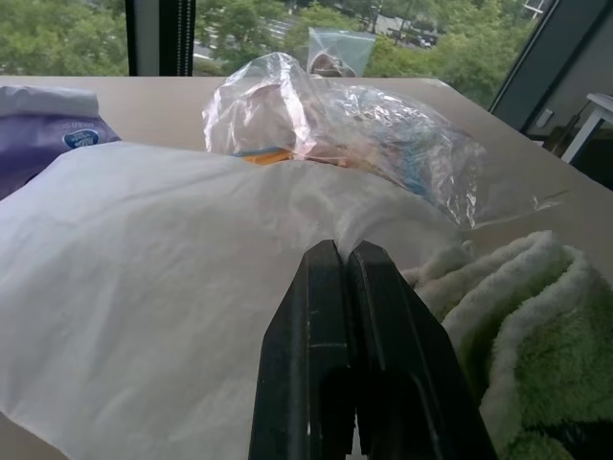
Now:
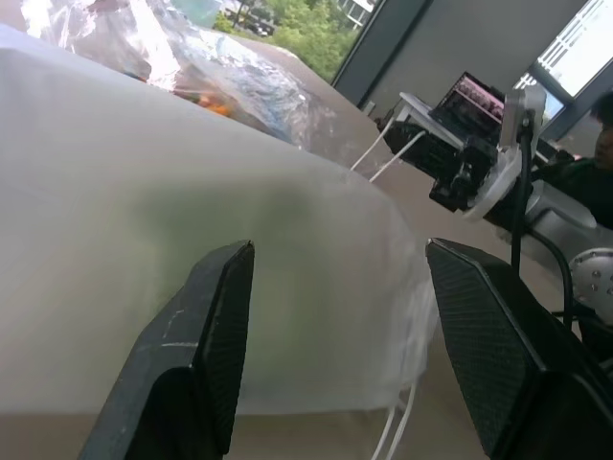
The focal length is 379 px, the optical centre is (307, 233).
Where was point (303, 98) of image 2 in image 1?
[447, 140]
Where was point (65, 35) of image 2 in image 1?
[233, 127]
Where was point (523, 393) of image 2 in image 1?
on the gripper
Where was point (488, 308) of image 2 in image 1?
on the gripper
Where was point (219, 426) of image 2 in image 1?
on the gripper
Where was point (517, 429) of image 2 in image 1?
on the gripper
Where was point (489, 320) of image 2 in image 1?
on the gripper
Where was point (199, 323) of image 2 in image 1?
on the gripper
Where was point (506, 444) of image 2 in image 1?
on the gripper
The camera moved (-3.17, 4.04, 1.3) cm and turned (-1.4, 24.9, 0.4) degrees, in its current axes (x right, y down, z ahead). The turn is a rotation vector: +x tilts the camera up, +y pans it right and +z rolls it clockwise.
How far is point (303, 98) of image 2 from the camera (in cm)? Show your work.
In image 1: (447, 140)
Lens distortion: small
Corrected for the turn = (447, 140) rotated by (1.4, -24.9, -0.4) degrees = (276, 135)
Shift in y = 135 − 98 = 37 px
Pixels from centre = 135 − 233 = -98 px
Depth = (focal length × move down − pixels from centre × move ahead) / shift = (379 × 4.04 − (-98) × 1.3) / 37 = (1531.16 − (-127.4)) / 37 = 1658.56 / 37 = 44.8 cm
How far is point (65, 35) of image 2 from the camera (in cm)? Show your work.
In image 1: (233, 127)
Lens distortion: small
Corrected for the turn = (233, 127) rotated by (1.4, -24.9, -0.4) degrees = (29, 94)
Shift in y = 94 − 35 = 59 px
Pixels from centre = 94 − 233 = -139 px
Depth = (focal length × move down − pixels from centre × move ahead) / shift = (379 × 4.04 − (-139) × 1.3) / 59 = (1531.16 − (-180.7)) / 59 = 1711.86 / 59 = 29.0 cm
